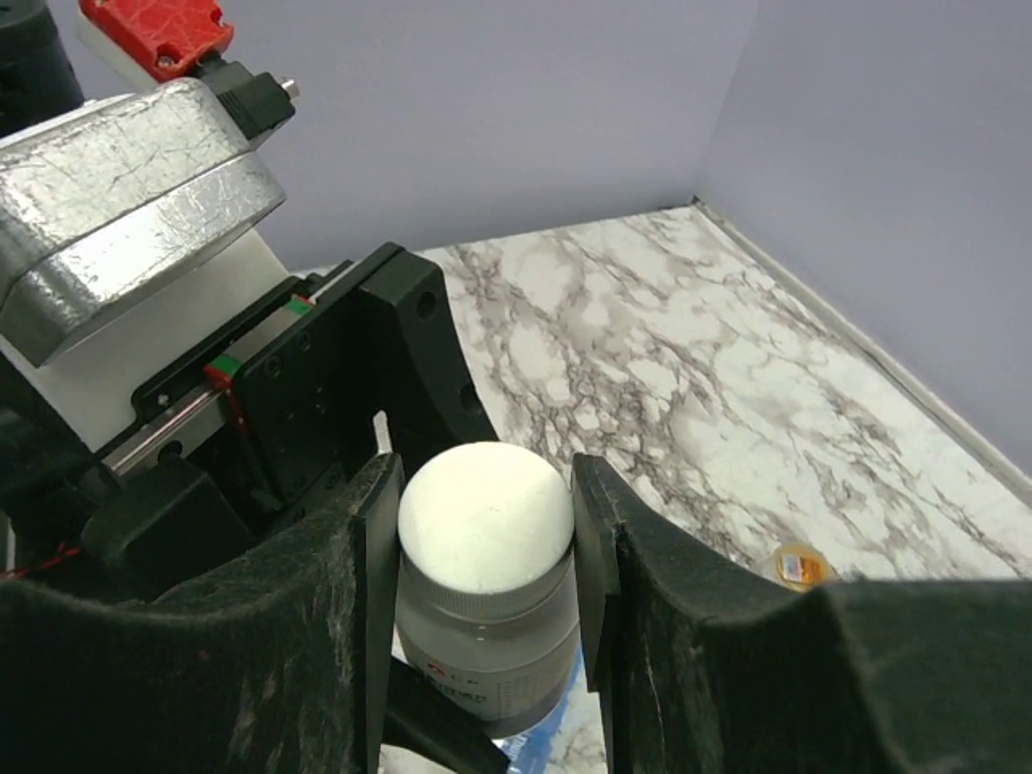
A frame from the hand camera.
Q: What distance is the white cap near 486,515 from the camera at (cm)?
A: 14
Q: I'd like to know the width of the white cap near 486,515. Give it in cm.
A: 4
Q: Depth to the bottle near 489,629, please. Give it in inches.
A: 5
